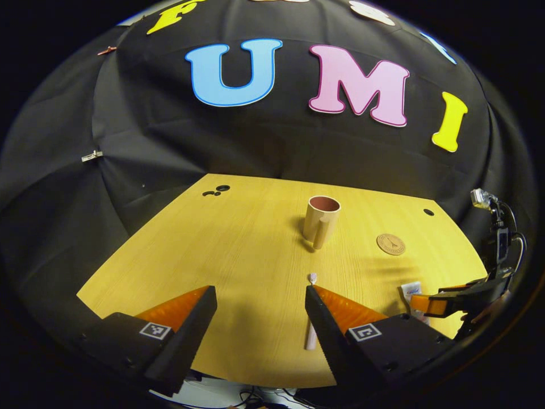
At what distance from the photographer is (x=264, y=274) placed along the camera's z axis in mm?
317

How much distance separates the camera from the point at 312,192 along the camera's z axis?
0.625 meters

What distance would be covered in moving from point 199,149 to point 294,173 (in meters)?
0.371

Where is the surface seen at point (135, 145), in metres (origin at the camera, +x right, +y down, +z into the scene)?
(-0.512, -0.261, 0.508)

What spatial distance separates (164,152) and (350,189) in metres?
0.737

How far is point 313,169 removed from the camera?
643 mm

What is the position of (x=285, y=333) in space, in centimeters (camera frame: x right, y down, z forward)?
(2.3, 22.0, 20.8)

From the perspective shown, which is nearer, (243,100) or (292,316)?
(292,316)

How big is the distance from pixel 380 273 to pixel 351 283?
77 mm

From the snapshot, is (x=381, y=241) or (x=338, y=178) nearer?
(x=381, y=241)

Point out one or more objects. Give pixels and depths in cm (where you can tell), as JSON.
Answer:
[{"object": "beige cup", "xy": [322, 218], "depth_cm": 33.6}, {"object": "toothpaste", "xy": [410, 289]}, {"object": "pale pink toothbrush", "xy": [313, 279], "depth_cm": 30.5}, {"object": "wooden desktop", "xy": [218, 255], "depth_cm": 34.8}, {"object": "round brown coaster", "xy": [390, 245], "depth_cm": 38.5}]

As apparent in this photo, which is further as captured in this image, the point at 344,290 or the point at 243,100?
the point at 243,100

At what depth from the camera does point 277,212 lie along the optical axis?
0.507 meters

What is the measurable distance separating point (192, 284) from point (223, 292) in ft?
0.205

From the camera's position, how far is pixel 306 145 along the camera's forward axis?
58.0cm

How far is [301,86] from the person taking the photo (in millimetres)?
435

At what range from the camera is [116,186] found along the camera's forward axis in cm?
51.2

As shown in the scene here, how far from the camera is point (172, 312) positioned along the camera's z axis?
8.8 centimetres
